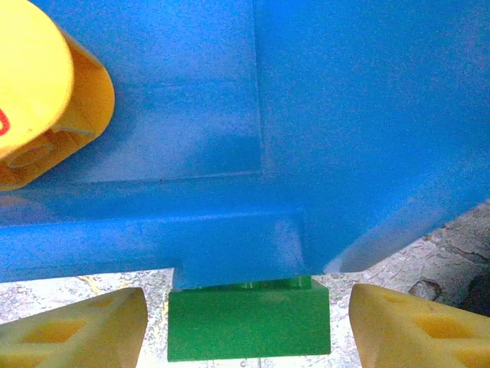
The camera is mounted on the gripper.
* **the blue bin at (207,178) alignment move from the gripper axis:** Left: 0.6 inches / up: 1.0 inches
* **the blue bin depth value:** 4.4 inches
